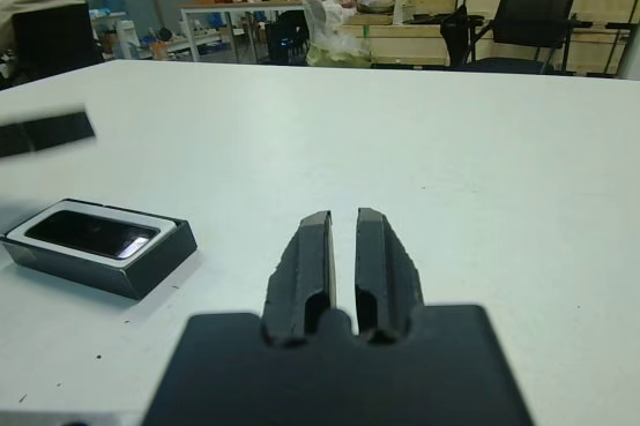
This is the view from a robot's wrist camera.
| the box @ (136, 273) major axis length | 11.1 centimetres |
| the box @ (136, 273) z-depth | 18.1 centimetres |
